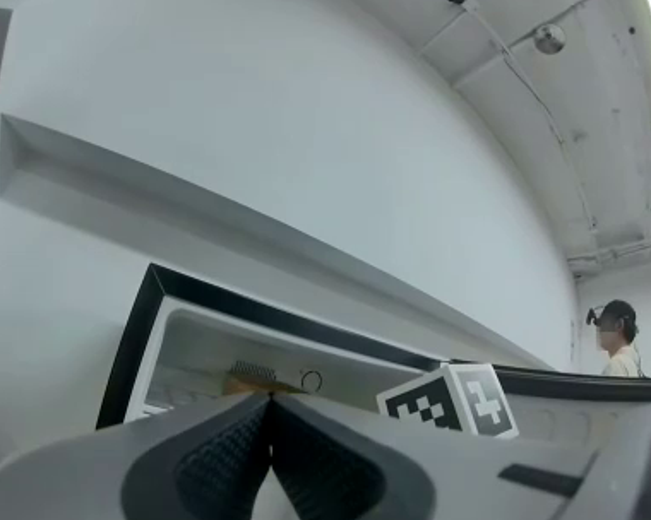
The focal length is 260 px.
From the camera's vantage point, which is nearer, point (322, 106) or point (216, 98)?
point (216, 98)

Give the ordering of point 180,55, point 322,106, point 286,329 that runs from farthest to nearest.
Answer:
1. point 322,106
2. point 180,55
3. point 286,329

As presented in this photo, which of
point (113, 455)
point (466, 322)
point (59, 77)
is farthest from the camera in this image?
point (466, 322)

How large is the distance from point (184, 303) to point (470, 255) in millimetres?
1328

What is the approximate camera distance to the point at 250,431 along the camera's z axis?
8.3cm

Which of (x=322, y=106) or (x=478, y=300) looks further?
(x=478, y=300)

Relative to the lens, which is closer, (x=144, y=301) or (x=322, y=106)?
(x=144, y=301)

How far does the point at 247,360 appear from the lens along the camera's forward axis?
423 millimetres

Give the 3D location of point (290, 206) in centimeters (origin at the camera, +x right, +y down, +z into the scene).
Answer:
(-8.6, -13.8, 64.9)

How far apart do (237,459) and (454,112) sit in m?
2.094

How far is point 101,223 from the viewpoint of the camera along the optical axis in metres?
0.496

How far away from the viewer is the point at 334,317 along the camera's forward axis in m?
0.871

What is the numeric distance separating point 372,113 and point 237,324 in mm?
1046

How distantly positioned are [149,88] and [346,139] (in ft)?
2.027

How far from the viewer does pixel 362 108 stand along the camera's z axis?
0.958 m

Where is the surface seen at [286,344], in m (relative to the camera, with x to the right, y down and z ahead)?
(-0.038, 0.088, 0.258)

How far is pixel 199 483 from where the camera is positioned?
5.2 cm

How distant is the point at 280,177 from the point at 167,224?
1.086ft

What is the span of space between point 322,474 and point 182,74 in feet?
2.711

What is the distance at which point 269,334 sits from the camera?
0.235 metres

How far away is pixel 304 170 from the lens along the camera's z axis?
703 millimetres

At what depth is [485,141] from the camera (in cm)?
187.2

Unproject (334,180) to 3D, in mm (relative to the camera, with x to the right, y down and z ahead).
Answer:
(32, -237, 767)
